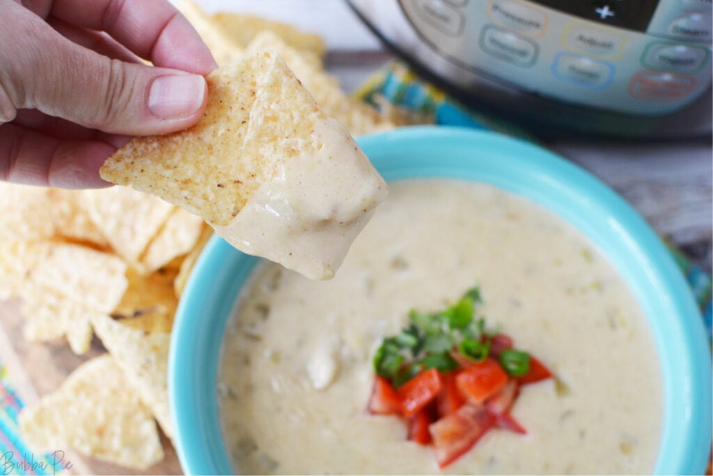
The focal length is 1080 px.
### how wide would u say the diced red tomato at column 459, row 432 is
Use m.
0.013m.

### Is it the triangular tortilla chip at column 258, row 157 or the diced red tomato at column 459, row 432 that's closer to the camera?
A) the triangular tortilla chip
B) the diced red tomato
A)

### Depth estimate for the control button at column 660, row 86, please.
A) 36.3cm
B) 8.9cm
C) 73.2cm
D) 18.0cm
A)

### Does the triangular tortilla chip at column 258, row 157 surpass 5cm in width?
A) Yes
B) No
A)

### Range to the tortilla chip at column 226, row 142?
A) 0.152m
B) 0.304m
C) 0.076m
B)

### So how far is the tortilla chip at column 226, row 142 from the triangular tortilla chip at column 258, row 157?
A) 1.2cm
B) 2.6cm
A)

